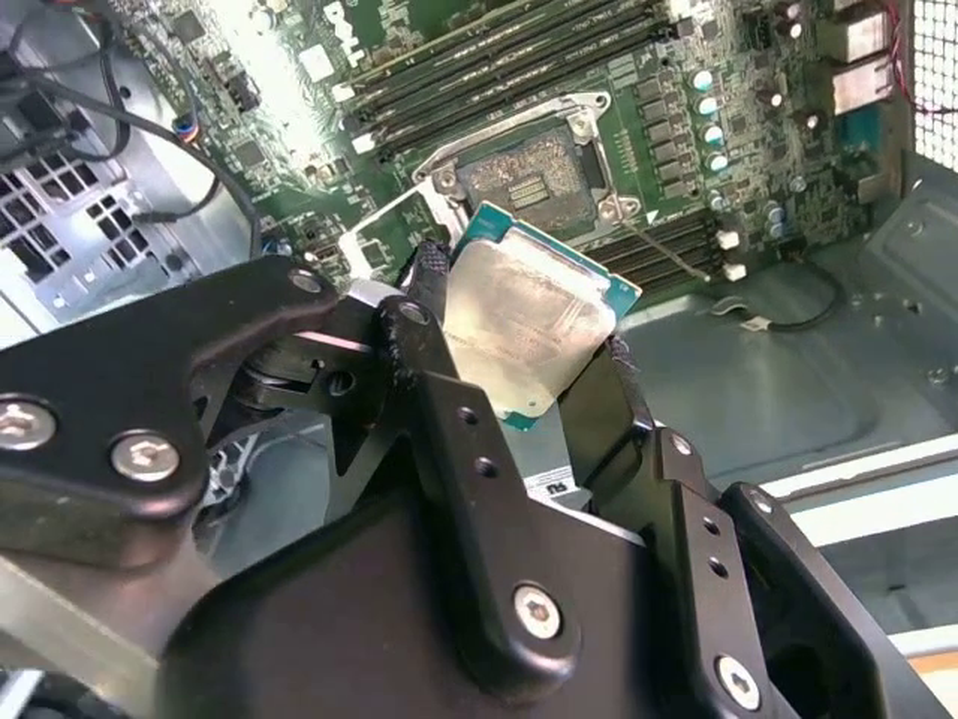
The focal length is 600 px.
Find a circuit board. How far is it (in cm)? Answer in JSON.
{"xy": [639, 116], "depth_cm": 28.1}
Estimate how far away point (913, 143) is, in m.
0.253
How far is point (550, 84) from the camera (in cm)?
27.4
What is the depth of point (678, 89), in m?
0.275
